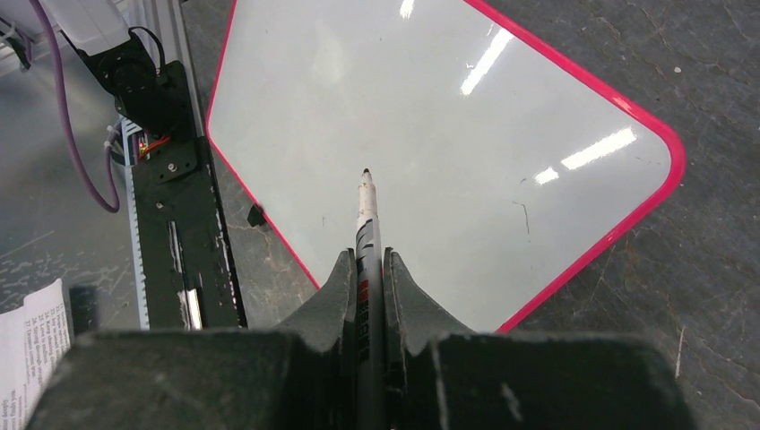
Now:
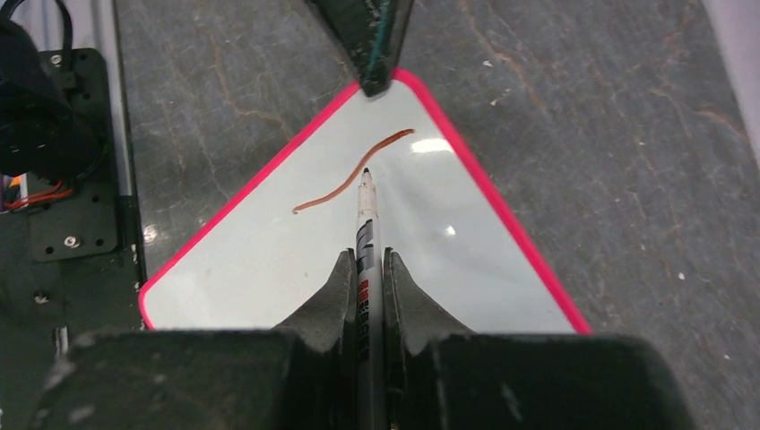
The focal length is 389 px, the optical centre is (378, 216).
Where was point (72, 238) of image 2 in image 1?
[172, 164]
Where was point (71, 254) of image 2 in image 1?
[173, 176]
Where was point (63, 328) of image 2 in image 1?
[172, 221]
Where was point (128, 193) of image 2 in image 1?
[202, 134]
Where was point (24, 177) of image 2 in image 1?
[146, 138]
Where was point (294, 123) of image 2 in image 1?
hidden
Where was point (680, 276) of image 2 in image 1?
[676, 72]
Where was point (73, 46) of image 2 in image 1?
[166, 62]
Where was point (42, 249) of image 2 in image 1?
[158, 176]
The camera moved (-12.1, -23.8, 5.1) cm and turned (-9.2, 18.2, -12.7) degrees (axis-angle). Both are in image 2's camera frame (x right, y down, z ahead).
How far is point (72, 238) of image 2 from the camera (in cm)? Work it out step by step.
Match in image 1: (172, 164)
Lens distortion: small
Corrected for the turn = (172, 164) rotated by (9.2, -18.2, 12.7) degrees = (-11, -2)
Shift in y = -2 - 238 = -240 px
Pixels from centre = -2 - 216 = -218 px
Depth = (focal length * move down - pixels from centre * move ahead) / shift = (389 * (-23.8) - (-218) * 5.1) / (-240) = (-9258.2 - (-1111.8)) / (-240) = -8146.4 / (-240) = 33.9 cm
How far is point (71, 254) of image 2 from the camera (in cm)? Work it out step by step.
Match in image 1: (173, 176)
Lens distortion: small
Corrected for the turn = (173, 176) rotated by (9.2, -18.2, 12.7) degrees = (-11, 15)
Shift in y = 15 - 254 = -239 px
Pixels from centre = 15 - 216 = -201 px
Depth = (focal length * move down - pixels from centre * move ahead) / shift = (389 * (-23.8) - (-201) * 5.1) / (-239) = (-9258.2 - (-1025.1)) / (-239) = -8233.1 / (-239) = 34.4 cm
